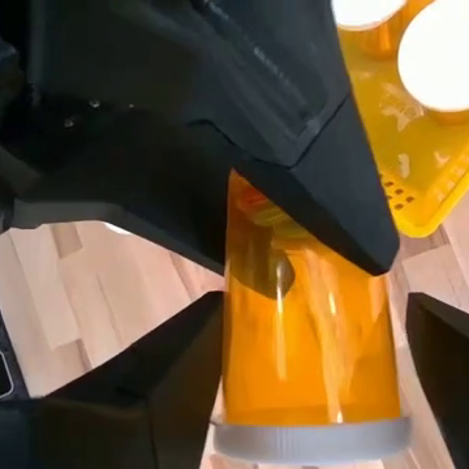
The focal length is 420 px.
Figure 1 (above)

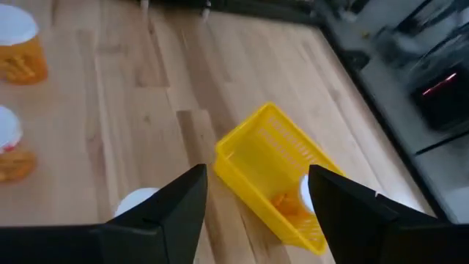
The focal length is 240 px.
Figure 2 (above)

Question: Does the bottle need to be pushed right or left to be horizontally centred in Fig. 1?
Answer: left

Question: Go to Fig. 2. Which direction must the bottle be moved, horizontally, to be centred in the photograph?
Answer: right

